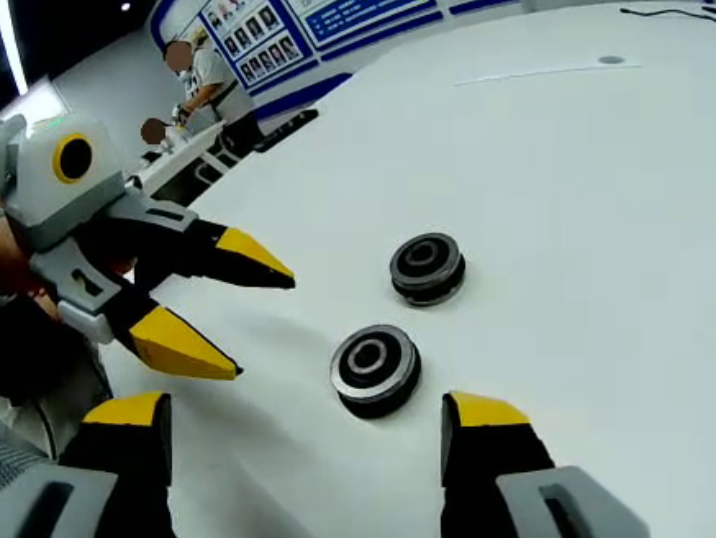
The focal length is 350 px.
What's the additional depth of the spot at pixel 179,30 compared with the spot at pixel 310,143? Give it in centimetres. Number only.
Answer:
237.5
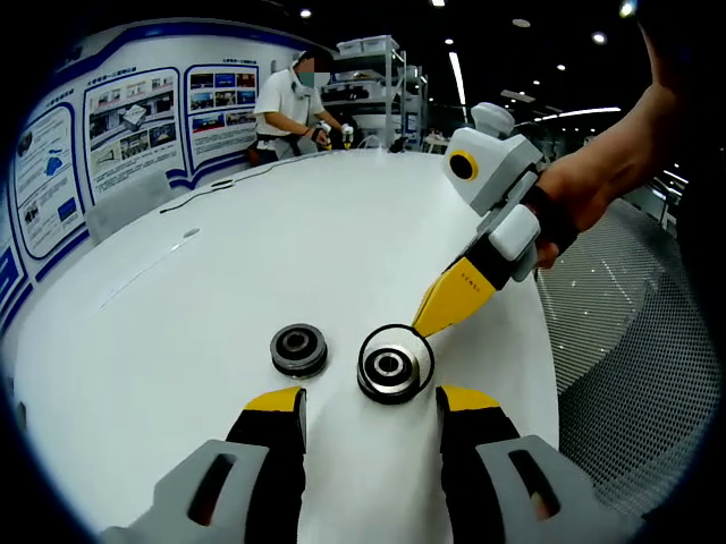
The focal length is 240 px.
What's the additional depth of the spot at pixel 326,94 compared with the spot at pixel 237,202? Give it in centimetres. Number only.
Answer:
150.7
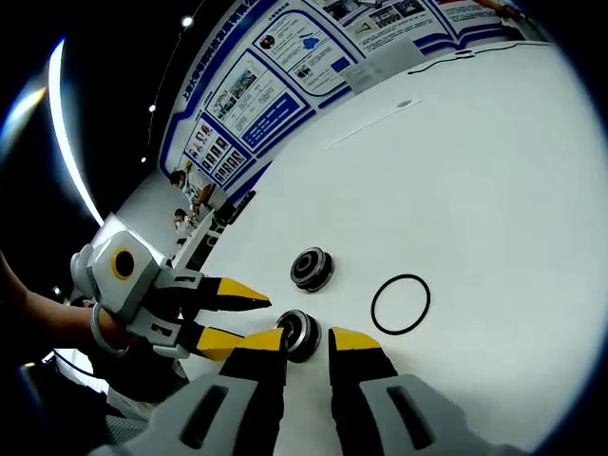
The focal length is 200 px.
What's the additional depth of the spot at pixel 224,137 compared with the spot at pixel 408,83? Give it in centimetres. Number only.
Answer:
211.6
